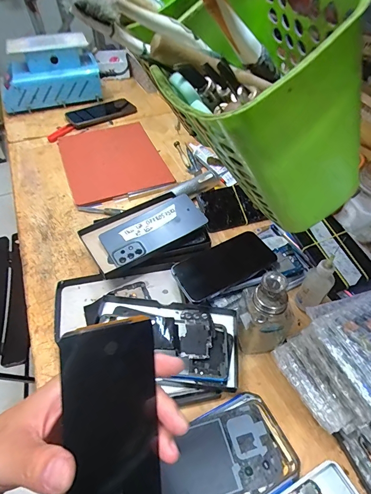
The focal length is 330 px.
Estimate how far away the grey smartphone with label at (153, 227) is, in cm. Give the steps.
Opposite edges: (107, 255), (198, 208)
True size across the line of sight ≈ 16.1 cm
Apparent size = √((198 - 107)² + (255 - 208)²) = 102 px
Distance = focal length · true size / apparent size = 330 · 16.1 / 102 = 52.1 cm
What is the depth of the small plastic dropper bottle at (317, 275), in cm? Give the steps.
Opposite edges: (339, 247), (300, 309)
True size across the line of sight ≈ 9.5 cm
Apparent size = √((339 - 300)² + (309 - 247)²) = 73 px
Distance = focal length · true size / apparent size = 330 · 9.5 / 73 = 42.9 cm
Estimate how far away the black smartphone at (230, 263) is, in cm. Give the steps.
Opposite edges: (179, 288), (267, 246)
True size across the line of sight ≈ 14.4 cm
Apparent size = √((267 - 179)² + (288 - 246)²) = 98 px
Distance = focal length · true size / apparent size = 330 · 14.4 / 98 = 48.5 cm
